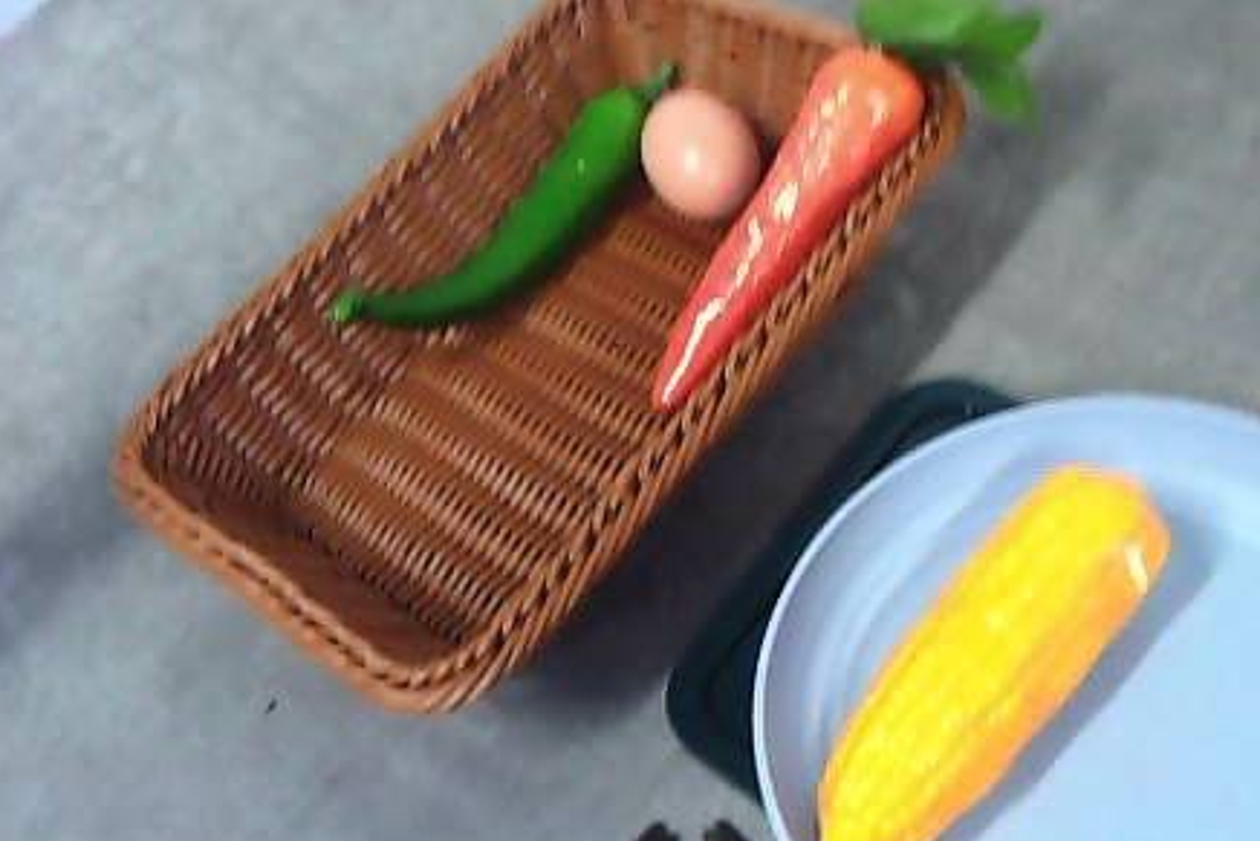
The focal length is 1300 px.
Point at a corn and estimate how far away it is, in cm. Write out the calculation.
Pixel: (1012, 637)
Opposite edges: (916, 622), (1042, 723)
Span in pixels = √((1042 - 916)² + (723 - 622)²) = 161 px
Real span ≈ 4.3 cm
Distance = focal length · real span / span in pixels = 1300 · 4.3 / 161 = 34.7 cm
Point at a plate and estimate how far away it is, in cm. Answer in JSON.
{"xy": [1255, 825], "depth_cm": 35.4}
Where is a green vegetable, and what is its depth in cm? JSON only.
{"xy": [582, 177], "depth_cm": 51.1}
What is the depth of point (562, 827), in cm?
41.4
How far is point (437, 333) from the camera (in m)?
0.527
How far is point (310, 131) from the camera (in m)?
0.637
